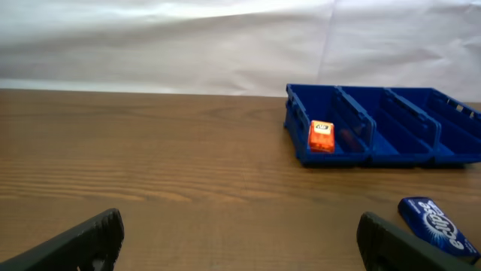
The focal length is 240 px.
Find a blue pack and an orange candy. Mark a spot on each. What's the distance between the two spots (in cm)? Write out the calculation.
Blue pack: at (433, 228), depth: about 26.7 cm
Orange candy: at (321, 129), depth: about 39.7 cm
Gap in the image plane: about 13.8 cm
Depth gap = 39.7 - 26.7 = 13.0 cm
Distance = sqrt(gap in the image plane^2 + depth gap^2) = sqrt(13.8^2 + 13.0^2) = 19.0 cm
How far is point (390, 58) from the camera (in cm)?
56.7
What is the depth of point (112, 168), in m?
0.371
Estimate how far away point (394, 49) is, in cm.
55.5
